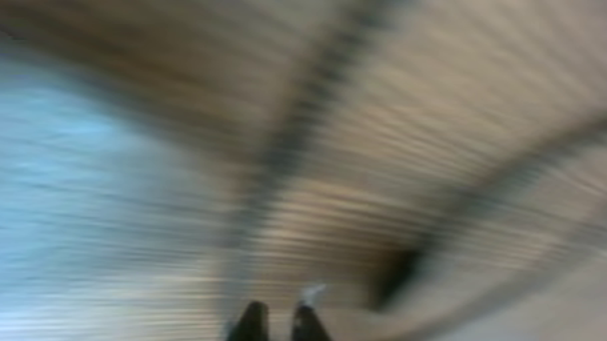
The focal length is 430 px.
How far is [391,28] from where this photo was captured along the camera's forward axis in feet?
0.277

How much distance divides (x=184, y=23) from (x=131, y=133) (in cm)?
2.4

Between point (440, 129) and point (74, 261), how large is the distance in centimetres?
9.6

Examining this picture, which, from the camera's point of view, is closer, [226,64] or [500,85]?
[226,64]

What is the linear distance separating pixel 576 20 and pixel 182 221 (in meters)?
0.104

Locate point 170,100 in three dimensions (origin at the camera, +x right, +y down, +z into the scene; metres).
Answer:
(-0.024, -0.013, 0.077)

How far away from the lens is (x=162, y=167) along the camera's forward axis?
0.087 m

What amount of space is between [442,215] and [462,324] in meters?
0.153

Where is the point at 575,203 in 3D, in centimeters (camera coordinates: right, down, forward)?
(11.7, 1.4, 19.0)

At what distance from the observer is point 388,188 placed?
0.125 meters

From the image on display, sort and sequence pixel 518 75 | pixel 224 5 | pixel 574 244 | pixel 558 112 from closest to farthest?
pixel 224 5
pixel 518 75
pixel 558 112
pixel 574 244

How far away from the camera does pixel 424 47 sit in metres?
0.091

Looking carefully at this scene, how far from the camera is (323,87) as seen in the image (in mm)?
88

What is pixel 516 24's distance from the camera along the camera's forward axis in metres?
0.096

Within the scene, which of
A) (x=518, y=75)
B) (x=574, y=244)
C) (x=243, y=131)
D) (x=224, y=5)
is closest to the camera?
(x=224, y=5)

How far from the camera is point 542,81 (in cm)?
11.6

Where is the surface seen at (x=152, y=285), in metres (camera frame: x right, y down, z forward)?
(-0.041, 0.032, 0.116)

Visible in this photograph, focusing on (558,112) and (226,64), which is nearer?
(226,64)

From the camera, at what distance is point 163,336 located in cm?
14.0

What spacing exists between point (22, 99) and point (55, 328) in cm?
7.6

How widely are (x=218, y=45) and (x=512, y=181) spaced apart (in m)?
0.120

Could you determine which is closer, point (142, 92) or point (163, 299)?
point (142, 92)

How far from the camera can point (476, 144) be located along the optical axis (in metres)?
0.126
